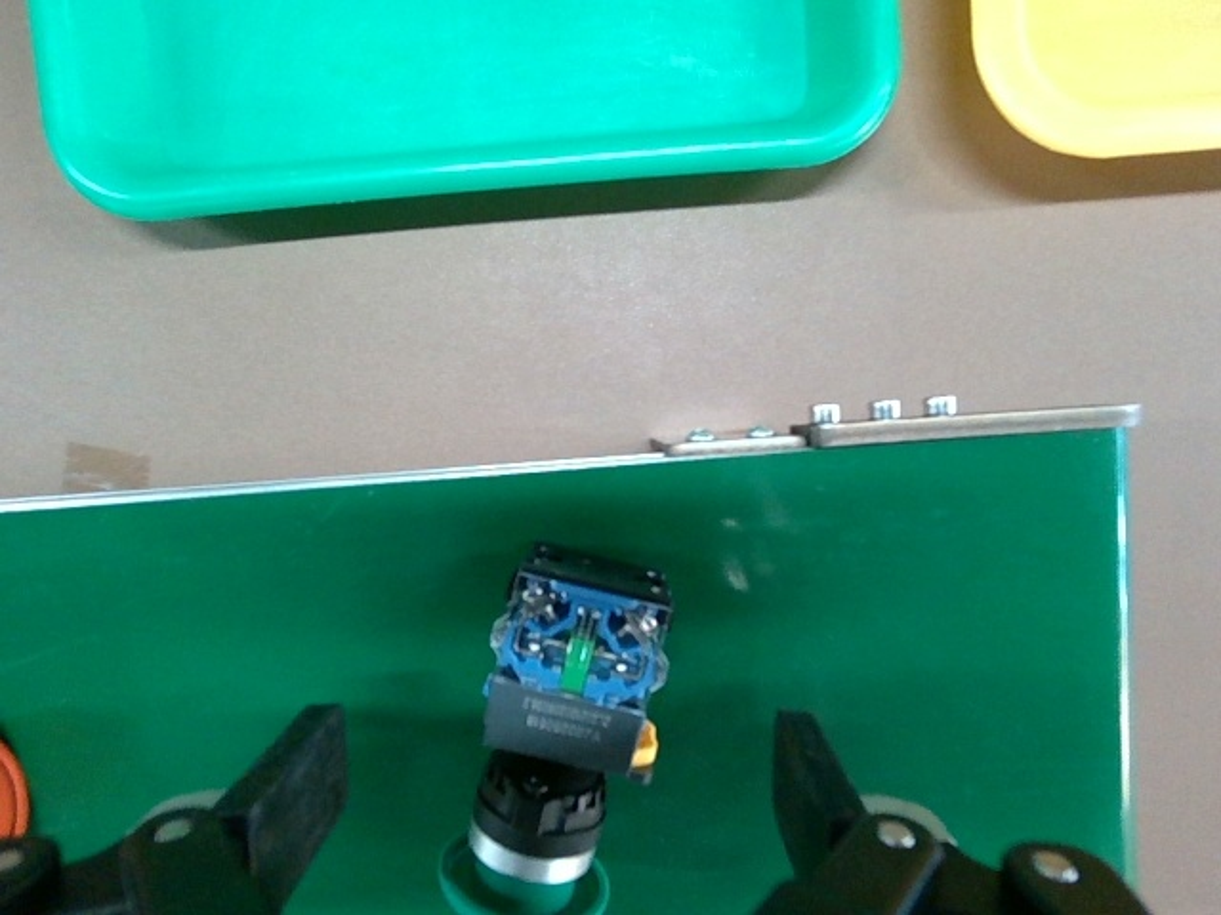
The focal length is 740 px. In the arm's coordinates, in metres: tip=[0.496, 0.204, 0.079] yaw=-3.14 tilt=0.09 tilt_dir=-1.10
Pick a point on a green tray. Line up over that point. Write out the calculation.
Green tray: pixel (201, 105)
Where the gripper would land: (566, 729)
Gap right in the image ≈ -0.126 m
Gap up in the image ≈ 0.175 m
Image right, in the arm's axes = (cos(yaw), sin(yaw)) = (cos(-3.14), sin(-3.14)) = (-1.000, -0.002)
Image up, in the arm's axes = (-sin(yaw), cos(yaw)) = (0.002, -1.000)
Move = gap right × image right + gap up × image up = -0.126 × (-1.000, -0.002) + 0.175 × (0.002, -1.000) = (0.126, -0.175) m
Target = tip + move = (0.496, 0.204) + (0.126, -0.175) = (0.622, 0.029) m
Distance to move = √(0.126² + (-0.175)²) = 0.216 m
Lined up before the move (within 0.02 m)? 0.216 ≥ 0.02, so no
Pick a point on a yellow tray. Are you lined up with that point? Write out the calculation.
Yellow tray: pixel (1096, 77)
Where the gripper would land: (566, 729)
Gap right in the image ≈ 0.162 m
Gap up in the image ≈ 0.175 m
Image right, in the arm's axes = (cos(yaw), sin(yaw)) = (cos(-3.14), sin(-3.14)) = (-1.000, -0.002)
Image up, in the arm's axes = (-sin(yaw), cos(yaw)) = (0.002, -1.000)
Move = gap right × image right + gap up × image up = 0.162 × (-1.000, -0.002) + 0.175 × (0.002, -1.000) = (-0.162, -0.175) m
Target = tip + move = (0.496, 0.204) + (-0.162, -0.175) = (0.334, 0.029) m
Distance to move = √((-0.162)² + (-0.175)²) = 0.238 m
Lined up (within 0.02 m)? 0.238 ≥ 0.02, so no
